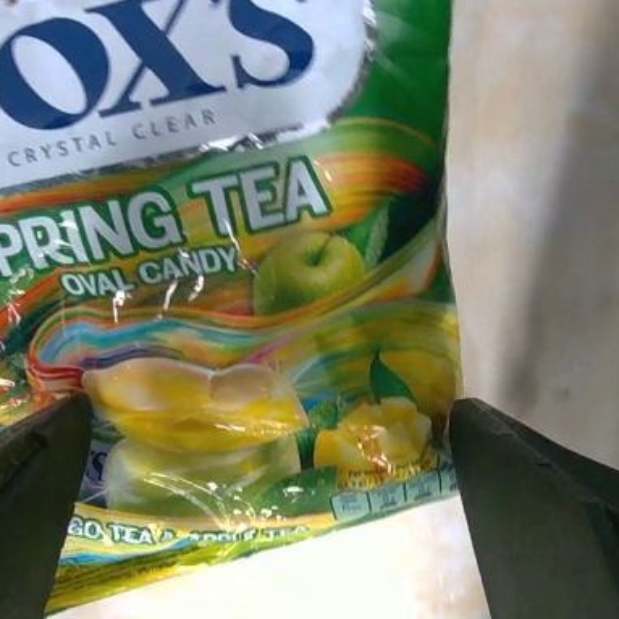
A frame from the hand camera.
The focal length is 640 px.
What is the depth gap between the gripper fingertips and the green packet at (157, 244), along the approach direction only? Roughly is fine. approx. 9 mm
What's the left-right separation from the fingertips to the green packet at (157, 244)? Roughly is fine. 21 mm to the left
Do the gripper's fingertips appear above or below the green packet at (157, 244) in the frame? below
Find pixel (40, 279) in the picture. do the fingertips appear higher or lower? lower
